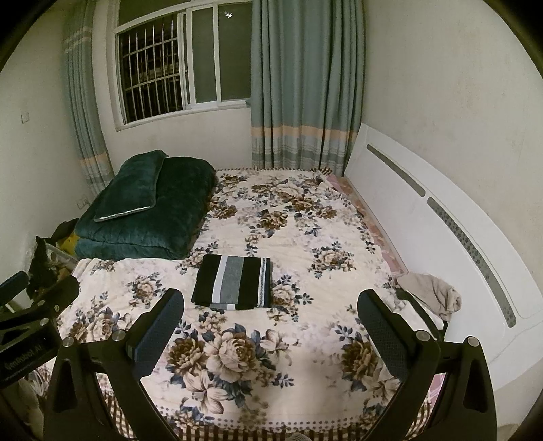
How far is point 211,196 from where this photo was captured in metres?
1.21

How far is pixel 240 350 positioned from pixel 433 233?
886 mm

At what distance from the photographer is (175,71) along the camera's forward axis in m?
1.26

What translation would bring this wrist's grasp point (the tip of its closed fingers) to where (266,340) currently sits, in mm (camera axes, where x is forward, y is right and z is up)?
(496, -12, -323)

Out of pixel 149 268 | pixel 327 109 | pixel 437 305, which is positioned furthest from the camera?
pixel 327 109

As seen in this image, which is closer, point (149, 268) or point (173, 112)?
point (149, 268)

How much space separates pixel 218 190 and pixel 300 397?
116.5 cm

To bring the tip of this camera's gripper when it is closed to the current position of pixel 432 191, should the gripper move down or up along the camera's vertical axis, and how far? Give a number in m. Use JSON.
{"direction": "up", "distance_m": 0.217}

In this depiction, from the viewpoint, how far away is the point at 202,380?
49.9 cm

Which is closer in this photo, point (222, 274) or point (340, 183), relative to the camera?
point (222, 274)

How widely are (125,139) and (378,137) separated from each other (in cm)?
208.1

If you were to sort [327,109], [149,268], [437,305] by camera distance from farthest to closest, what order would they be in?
[327,109] → [149,268] → [437,305]

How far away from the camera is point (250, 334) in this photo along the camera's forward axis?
640 mm

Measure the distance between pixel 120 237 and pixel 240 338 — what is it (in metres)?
0.76

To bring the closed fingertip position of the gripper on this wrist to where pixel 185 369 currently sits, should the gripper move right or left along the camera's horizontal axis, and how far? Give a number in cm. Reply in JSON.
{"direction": "left", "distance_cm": 27.0}

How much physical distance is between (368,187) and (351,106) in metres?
0.65

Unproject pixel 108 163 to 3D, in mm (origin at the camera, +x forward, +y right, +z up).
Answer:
(1506, -1586, 674)

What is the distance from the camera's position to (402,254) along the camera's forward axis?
0.88 m

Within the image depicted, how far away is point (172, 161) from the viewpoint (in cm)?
119.1

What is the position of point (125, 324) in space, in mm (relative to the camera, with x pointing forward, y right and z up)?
(608, -559, -358)

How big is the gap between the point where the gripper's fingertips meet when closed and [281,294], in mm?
663

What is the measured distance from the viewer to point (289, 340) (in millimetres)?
620

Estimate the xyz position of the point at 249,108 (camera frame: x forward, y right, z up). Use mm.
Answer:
(1394, -152, 951)

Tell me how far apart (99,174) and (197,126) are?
113.4 centimetres

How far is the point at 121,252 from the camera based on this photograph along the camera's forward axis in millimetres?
862

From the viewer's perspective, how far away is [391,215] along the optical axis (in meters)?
0.99

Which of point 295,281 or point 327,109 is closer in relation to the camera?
point 295,281
